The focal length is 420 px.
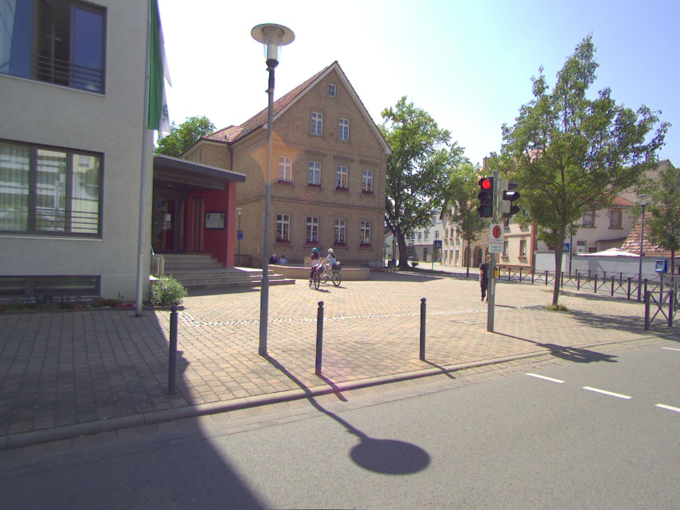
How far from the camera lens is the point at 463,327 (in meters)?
8.86

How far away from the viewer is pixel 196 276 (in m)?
13.6

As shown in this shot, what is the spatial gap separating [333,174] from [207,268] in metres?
20.0

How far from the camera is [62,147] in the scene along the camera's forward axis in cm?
925

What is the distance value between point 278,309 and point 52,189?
5875mm

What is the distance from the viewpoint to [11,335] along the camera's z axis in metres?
5.96

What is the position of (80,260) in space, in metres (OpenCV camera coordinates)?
(-5.98, 0.12, 9.36)

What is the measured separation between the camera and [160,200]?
2050cm

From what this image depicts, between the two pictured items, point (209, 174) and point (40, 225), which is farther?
point (209, 174)

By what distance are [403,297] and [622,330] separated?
6.00 meters

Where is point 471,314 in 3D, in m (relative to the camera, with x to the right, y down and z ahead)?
(3.35, 1.46, 10.83)

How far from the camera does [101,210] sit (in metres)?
9.61

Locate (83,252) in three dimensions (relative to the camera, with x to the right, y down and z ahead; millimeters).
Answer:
(-5919, -55, 9399)

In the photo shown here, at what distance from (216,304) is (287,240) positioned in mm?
20978

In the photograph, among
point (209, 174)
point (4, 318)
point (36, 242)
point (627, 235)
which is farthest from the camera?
point (627, 235)

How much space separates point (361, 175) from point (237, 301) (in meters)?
28.8

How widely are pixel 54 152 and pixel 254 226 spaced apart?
2108 cm

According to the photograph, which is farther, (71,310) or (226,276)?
(226,276)

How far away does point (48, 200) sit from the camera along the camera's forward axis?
9389 millimetres

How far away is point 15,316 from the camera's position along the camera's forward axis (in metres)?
7.13

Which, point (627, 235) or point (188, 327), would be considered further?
point (627, 235)

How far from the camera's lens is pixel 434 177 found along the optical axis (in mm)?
46203

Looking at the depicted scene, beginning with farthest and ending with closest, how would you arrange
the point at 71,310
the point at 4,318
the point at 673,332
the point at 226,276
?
1. the point at 226,276
2. the point at 673,332
3. the point at 71,310
4. the point at 4,318
